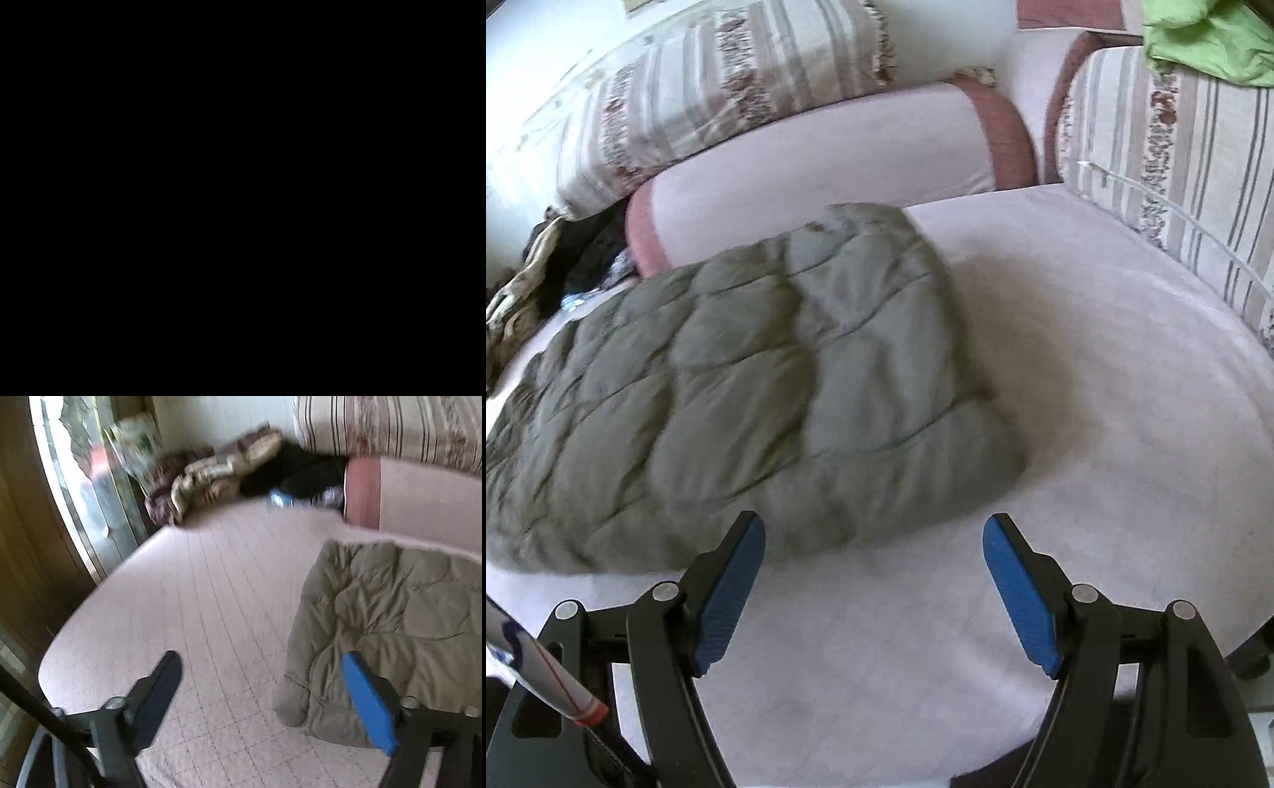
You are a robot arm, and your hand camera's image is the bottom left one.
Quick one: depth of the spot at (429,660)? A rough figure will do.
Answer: 18 cm
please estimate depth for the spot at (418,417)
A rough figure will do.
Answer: 40 cm
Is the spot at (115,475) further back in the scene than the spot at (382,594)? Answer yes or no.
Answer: yes
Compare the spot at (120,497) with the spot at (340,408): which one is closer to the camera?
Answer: the spot at (340,408)
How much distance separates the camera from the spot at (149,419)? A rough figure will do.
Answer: 81 cm
